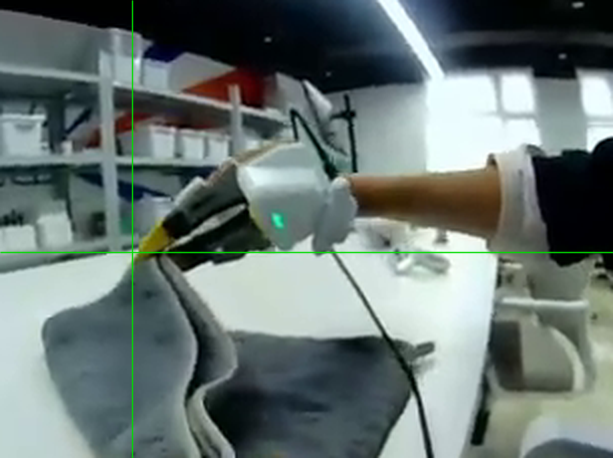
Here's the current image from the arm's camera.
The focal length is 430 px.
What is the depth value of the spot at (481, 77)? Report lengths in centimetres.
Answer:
~600 centimetres
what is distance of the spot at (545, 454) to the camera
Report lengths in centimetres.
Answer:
~31 centimetres
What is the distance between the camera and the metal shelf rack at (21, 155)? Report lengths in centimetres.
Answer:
~208 centimetres
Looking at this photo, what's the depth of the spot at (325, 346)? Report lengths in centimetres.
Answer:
~39 centimetres
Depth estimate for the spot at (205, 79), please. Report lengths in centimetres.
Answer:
~489 centimetres
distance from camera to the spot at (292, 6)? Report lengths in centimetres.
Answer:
~403 centimetres
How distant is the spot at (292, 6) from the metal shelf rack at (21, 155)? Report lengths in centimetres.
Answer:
~312 centimetres
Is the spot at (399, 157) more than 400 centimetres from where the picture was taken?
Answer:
yep
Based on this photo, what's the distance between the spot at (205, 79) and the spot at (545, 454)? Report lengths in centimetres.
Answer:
~521 centimetres
